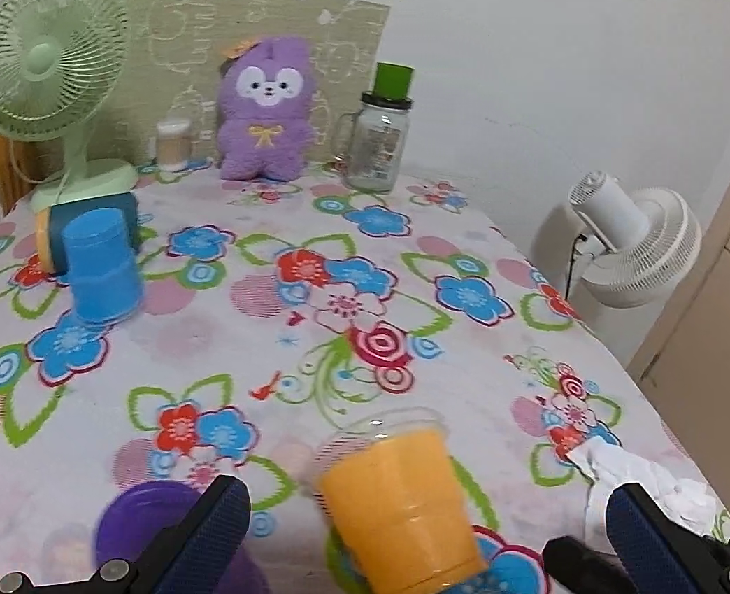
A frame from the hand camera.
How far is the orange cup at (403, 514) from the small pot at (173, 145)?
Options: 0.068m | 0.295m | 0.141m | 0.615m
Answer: 0.615m
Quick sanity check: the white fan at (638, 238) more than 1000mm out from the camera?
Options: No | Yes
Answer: No
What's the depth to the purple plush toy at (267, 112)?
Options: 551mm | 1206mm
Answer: 551mm
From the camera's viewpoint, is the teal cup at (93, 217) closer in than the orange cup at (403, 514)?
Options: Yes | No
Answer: No
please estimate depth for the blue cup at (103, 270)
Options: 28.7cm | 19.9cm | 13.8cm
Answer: 28.7cm
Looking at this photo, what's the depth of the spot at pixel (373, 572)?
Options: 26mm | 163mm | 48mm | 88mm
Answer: 163mm
